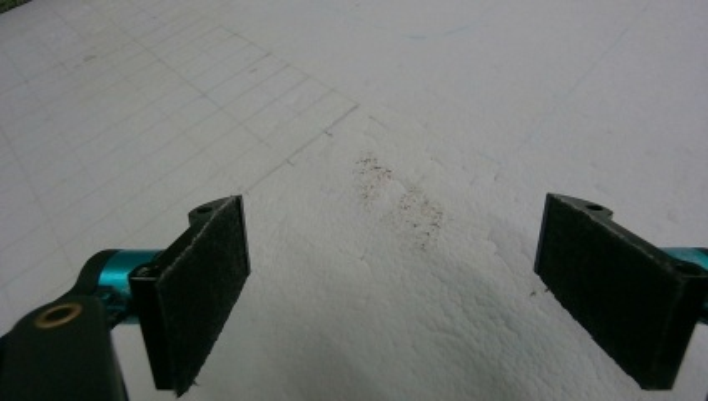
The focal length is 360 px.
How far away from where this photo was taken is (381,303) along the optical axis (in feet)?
0.41

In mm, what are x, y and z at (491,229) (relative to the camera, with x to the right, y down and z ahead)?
(52, 11, 135)

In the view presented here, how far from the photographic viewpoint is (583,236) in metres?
0.08

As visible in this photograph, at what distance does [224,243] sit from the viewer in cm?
8.8

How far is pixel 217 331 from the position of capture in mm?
81

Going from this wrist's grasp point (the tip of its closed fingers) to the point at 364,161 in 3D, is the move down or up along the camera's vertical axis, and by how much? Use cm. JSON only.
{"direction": "up", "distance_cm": 2.4}

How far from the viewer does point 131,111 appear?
0.21 m

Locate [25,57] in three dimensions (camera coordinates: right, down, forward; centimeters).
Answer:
(-23.6, -10.3, 26.0)

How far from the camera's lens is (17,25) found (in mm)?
294

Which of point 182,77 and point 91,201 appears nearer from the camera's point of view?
point 91,201

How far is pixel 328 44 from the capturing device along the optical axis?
221mm

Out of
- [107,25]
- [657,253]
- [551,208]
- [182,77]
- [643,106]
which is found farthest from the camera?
[107,25]

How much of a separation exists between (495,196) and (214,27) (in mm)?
222

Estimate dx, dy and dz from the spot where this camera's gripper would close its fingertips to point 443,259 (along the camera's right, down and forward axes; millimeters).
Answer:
(24, 15, 19)

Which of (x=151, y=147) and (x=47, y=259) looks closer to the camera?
(x=47, y=259)

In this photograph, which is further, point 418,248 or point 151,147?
point 151,147

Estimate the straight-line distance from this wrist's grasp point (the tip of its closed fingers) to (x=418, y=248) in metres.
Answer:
0.03

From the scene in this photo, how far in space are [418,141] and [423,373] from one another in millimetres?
98

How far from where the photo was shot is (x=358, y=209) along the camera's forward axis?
0.486 feet

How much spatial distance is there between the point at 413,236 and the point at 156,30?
0.25 m

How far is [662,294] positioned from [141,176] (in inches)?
7.65

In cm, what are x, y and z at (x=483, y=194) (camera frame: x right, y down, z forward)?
(5.2, -0.2, 14.5)

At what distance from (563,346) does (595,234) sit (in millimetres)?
50

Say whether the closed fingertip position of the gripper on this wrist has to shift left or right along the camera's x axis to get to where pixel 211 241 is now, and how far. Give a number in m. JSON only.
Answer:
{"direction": "left", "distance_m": 0.040}

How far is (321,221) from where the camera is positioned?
14.7 centimetres

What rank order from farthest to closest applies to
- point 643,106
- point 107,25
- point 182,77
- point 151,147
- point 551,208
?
point 107,25
point 182,77
point 151,147
point 643,106
point 551,208

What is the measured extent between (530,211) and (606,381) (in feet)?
0.20
